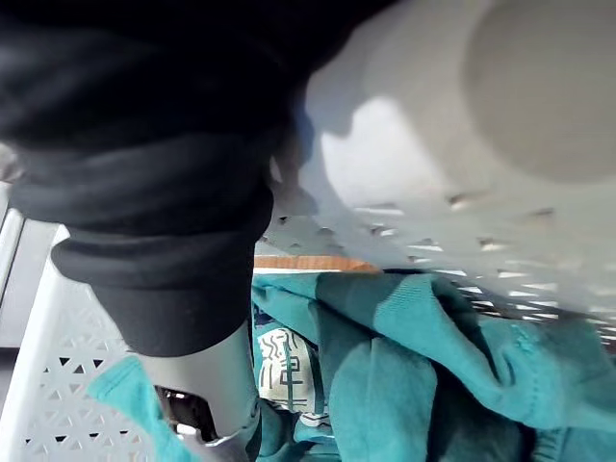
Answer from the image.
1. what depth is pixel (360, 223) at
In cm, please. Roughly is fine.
Somewhere near 8 centimetres.
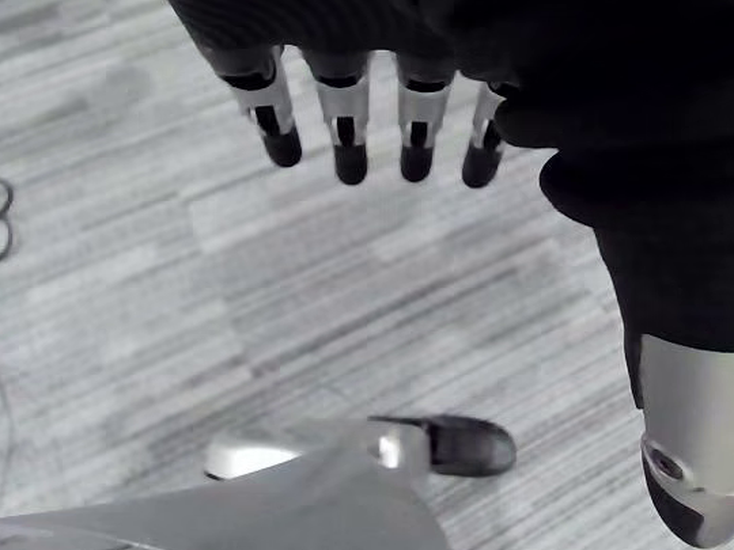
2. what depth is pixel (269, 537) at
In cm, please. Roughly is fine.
Somewhere near 11 centimetres.
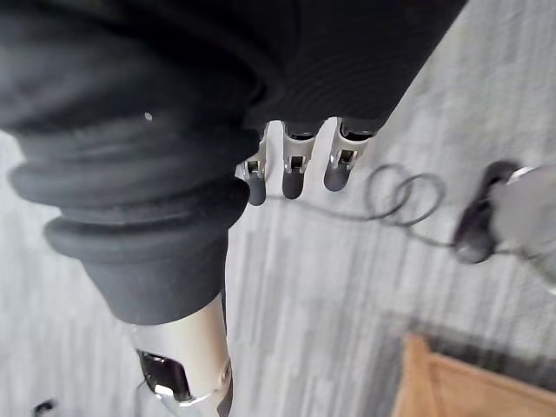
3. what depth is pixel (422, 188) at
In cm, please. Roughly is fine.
Somewhere near 53 centimetres.
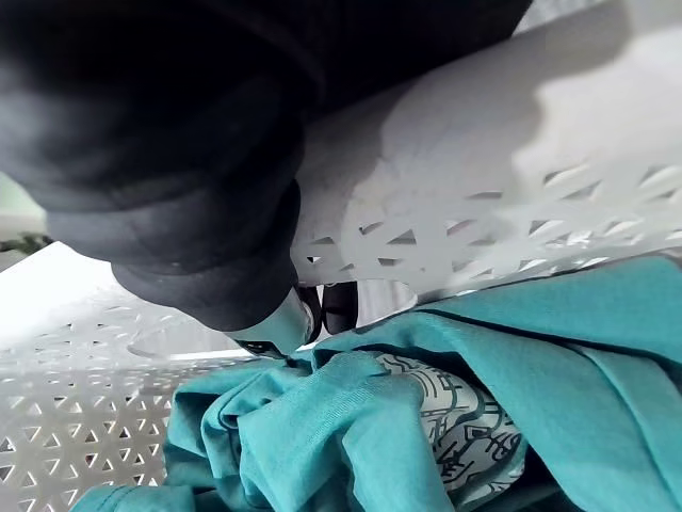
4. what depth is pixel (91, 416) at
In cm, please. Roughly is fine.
Somewhere near 19 centimetres.
